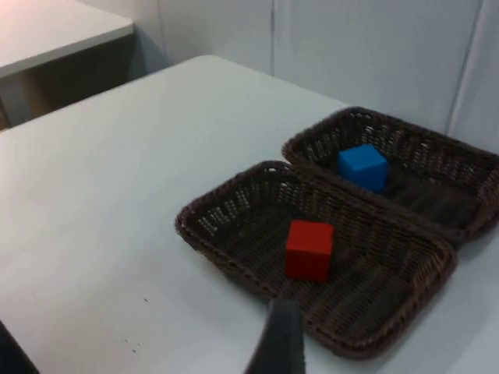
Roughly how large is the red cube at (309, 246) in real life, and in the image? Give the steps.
Physical span ~ 6.7 cm
Opposite edges: (304, 279), (313, 222)
Apparent span = sqrt((313 - 304)**2 + (279 - 222)**2) = 58 px
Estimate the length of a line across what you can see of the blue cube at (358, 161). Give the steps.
Physical span ~ 7.1 cm
Opposite edges: (339, 152), (386, 175)
Apparent span = sqrt((386 - 339)**2 + (175 - 152)**2) = 52 px
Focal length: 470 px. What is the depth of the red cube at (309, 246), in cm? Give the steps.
Depth = focal length * physical span / apparent span = 470 * 6.7 / 58 = 54.3 cm
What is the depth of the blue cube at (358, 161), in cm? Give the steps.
Depth = focal length * physical span / apparent span = 470 * 7.1 / 52 = 64.2 cm
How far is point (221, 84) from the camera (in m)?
1.023
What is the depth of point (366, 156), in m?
0.658
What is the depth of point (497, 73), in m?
0.710
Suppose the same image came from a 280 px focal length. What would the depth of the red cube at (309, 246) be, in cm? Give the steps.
Depth = focal length * physical span / apparent span = 280 * 6.7 / 58 = 32.3 cm
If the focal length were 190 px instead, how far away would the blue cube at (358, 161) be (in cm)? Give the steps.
Depth = focal length * physical span / apparent span = 190 * 7.1 / 52 = 25.9 cm
